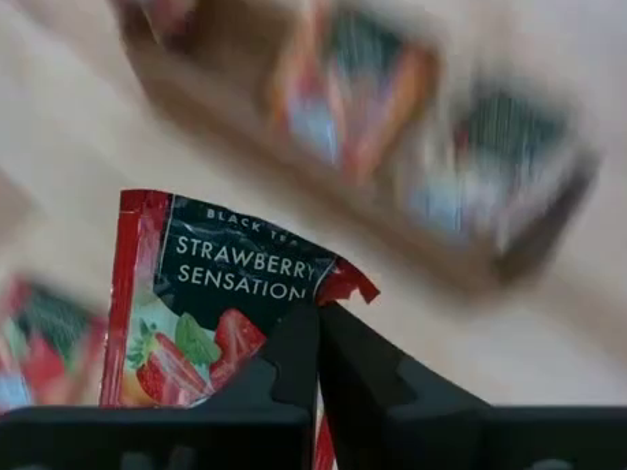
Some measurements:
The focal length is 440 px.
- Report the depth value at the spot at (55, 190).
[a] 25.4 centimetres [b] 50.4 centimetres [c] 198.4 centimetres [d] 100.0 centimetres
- [a] 25.4 centimetres
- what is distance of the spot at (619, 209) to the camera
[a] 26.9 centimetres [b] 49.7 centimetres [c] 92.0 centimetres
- [a] 26.9 centimetres
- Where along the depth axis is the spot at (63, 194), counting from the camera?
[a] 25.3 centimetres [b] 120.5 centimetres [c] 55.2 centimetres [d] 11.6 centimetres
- [a] 25.3 centimetres
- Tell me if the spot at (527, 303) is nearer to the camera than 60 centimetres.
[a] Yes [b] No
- [a] Yes
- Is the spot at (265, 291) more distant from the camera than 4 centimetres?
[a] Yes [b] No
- [a] Yes
